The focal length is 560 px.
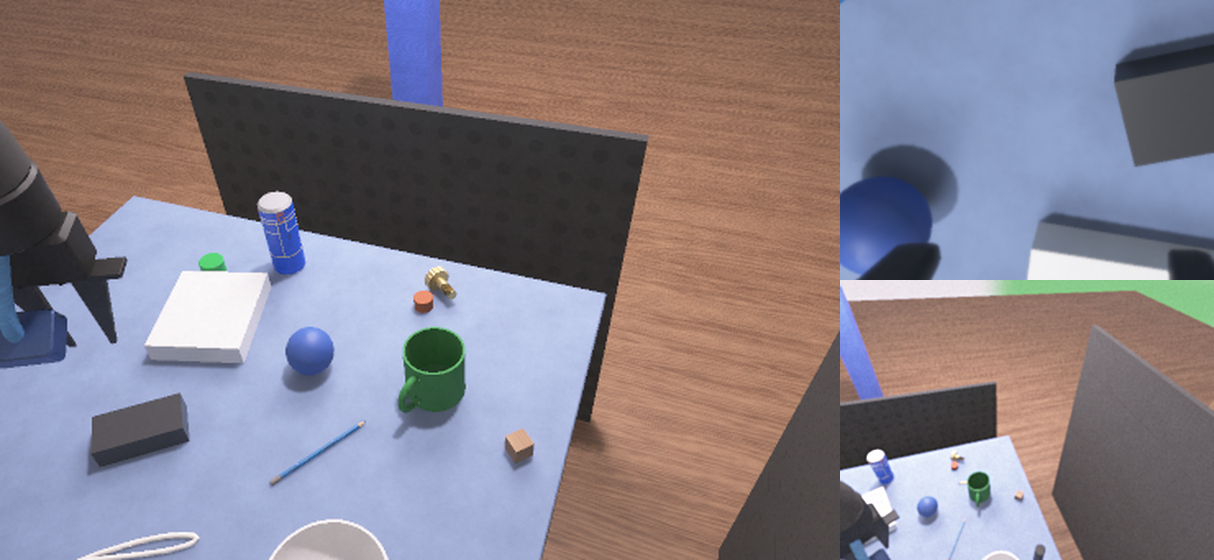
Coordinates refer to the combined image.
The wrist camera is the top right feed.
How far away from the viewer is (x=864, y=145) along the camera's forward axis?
0.411 meters

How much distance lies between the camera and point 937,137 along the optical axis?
398 mm

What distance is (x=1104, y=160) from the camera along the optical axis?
383 millimetres

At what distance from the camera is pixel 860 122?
1.322ft

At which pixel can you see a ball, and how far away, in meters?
(874, 220), 0.367 meters

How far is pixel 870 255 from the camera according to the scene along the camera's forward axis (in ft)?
1.211

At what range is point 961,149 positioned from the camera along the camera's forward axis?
0.399 metres

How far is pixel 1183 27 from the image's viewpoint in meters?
0.329

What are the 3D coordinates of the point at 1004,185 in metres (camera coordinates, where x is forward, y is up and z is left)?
(0.407, -0.033, 0.015)

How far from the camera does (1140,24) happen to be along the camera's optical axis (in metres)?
0.333
